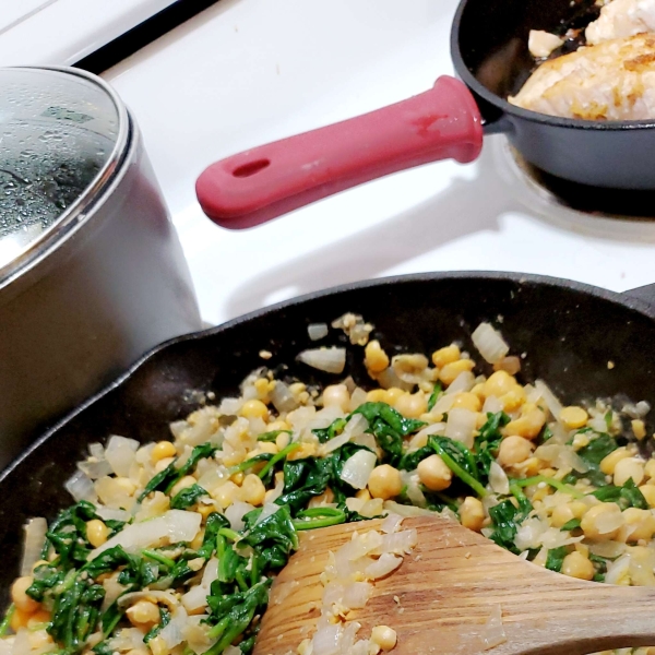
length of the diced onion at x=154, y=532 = 0.04m.
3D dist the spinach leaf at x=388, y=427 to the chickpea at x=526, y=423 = 0.05m.
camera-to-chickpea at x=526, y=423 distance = 0.39m.
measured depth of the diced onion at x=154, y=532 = 0.39m.
